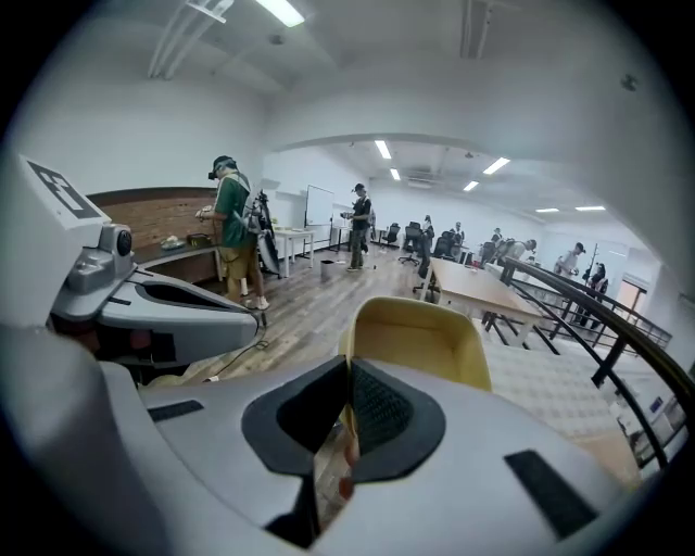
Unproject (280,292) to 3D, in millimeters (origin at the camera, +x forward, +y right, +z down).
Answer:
(2287, -1008, 237)

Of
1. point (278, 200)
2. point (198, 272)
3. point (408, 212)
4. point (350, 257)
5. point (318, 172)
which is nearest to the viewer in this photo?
point (198, 272)

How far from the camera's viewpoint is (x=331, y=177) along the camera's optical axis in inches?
170.78

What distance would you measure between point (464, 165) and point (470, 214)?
1.979 m

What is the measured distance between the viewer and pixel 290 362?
3.991 feet

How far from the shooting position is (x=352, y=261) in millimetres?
3751

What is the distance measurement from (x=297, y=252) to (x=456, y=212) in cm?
598.0

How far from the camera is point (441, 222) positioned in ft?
19.144

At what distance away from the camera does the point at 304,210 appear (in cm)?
376.8

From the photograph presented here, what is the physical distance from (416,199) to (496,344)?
602.0 centimetres

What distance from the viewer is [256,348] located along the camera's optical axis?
128.4 centimetres

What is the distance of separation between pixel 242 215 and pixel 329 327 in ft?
4.615

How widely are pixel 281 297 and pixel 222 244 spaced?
1091 millimetres

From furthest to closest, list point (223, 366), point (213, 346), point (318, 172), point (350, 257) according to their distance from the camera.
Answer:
point (350, 257)
point (318, 172)
point (223, 366)
point (213, 346)

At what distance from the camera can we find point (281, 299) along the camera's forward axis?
2.121 meters

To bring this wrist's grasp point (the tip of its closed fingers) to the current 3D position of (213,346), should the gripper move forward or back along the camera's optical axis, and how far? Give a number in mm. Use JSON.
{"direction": "back", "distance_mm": 27}

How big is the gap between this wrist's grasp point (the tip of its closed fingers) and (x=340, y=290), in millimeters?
2525

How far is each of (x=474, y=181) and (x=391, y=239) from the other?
3.721m

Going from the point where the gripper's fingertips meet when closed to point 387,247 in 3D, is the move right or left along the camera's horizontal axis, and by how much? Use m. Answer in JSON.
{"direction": "right", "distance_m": 1.635}

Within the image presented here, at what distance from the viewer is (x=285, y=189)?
3018mm

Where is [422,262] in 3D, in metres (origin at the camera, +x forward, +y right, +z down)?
(2.707, 1.272, -0.247)

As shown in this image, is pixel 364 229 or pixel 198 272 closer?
pixel 198 272

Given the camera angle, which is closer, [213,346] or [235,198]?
[213,346]

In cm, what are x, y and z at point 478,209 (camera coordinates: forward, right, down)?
(506.1, 490.2, -257.5)

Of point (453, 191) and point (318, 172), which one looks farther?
point (453, 191)

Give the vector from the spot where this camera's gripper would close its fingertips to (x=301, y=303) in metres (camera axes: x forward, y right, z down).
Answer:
(2.002, -0.633, 0.306)

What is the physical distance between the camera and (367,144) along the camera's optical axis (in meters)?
4.098
